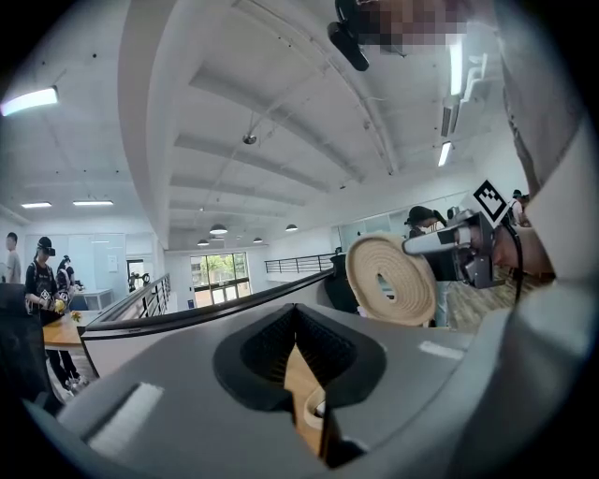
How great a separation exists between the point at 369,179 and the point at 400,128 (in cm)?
266.0

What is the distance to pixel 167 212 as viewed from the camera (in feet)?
13.447

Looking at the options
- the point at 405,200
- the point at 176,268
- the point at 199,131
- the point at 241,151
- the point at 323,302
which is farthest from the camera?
the point at 176,268

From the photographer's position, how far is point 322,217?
625.6cm

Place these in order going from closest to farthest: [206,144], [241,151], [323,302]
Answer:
[323,302] → [206,144] → [241,151]

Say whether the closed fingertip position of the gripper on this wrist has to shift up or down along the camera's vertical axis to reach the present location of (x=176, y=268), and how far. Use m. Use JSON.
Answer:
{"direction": "down", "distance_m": 1.396}

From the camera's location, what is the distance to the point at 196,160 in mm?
2855

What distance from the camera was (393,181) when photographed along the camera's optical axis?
4.432 m

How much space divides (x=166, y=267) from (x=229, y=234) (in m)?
3.440

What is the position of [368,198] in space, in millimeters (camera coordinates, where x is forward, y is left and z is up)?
(5125, -2809, 1540)

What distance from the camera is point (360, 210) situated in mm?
5337

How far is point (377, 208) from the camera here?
4.927 metres

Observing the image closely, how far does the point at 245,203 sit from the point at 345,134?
4563mm

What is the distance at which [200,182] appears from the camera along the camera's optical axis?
3.702 meters

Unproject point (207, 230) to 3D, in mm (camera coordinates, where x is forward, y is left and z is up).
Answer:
(6250, 4396, 349)

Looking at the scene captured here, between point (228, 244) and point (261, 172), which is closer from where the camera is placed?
point (261, 172)

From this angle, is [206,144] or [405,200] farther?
[405,200]

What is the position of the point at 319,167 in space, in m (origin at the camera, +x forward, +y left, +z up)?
(4.376, -0.748, 2.322)

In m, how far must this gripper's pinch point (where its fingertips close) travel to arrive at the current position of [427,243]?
0.184

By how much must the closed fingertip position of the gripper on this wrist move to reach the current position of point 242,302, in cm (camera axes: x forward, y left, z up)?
(56.8, 29.2, -28.9)

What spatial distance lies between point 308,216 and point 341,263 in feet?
18.471

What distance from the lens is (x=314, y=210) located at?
6.421m

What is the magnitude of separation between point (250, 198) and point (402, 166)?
5932 millimetres

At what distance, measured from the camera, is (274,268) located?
6.990m

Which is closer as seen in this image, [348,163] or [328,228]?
[348,163]

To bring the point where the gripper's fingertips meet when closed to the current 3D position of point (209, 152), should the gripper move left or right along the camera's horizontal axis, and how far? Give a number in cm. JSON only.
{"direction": "left", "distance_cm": 197.3}

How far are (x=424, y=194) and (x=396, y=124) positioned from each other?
9.128ft
